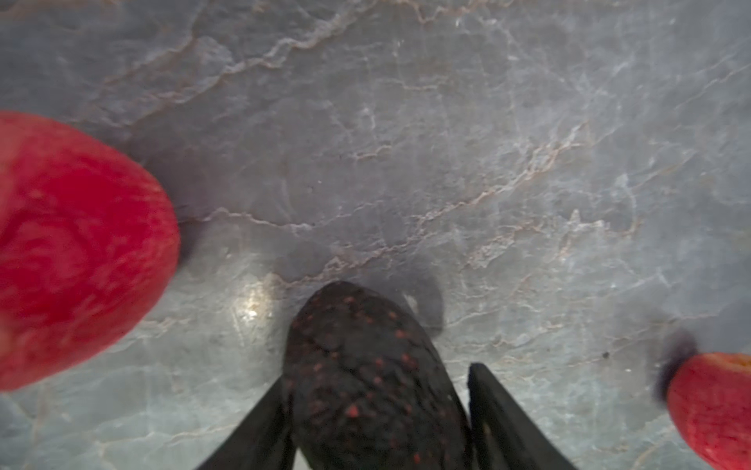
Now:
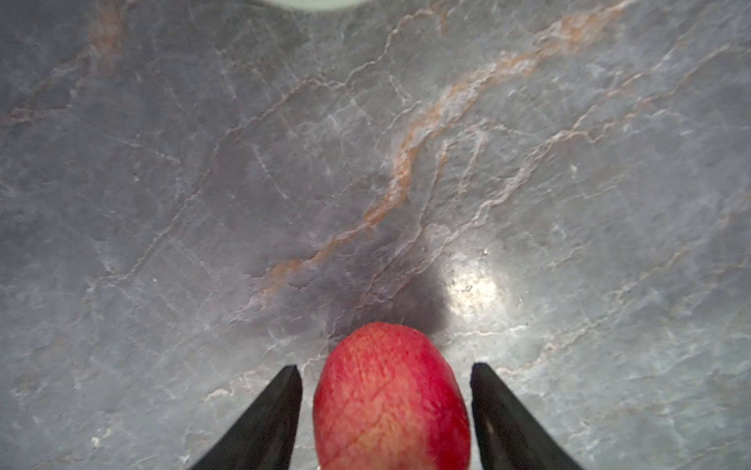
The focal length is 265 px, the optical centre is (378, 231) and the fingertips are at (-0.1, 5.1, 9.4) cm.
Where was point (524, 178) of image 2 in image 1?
[339, 29]
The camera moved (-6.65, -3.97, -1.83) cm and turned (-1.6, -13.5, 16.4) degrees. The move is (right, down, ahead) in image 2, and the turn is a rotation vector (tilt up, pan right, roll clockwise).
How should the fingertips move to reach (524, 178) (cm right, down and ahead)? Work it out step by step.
In image 1: (339, 29)
Lens distortion: small
With the camera's turn undone = (339, 29) rotated by (1.6, 13.5, -16.4) degrees = (345, 34)
Shift in x = 345 - 524 = -179 px
Pixels from centre = 345 - 378 = -33 px
Depth = (focal length * move right - pixels from centre * move ahead) / shift = (265 * (-6.65) - (-33) * (-1.83)) / (-179) = (-1762.25 - 60.39) / (-179) = -1822.64 / (-179) = 10.2 cm
Right of the camera = (x - centre x) * depth / focal length = (524 - 378) * 10.2 / 265 = 5.6 cm
Down from the camera = (y - centre y) * depth / focal length = (178 - 231) * 10.2 / 265 = -2.0 cm
From the fingertips = (right, down, depth) - fingertips = (5.6, -2.0, 10.2) - (-0.1, 5.1, 9.4) = (5.7, -7.1, 0.8) cm
Between the fingers? no
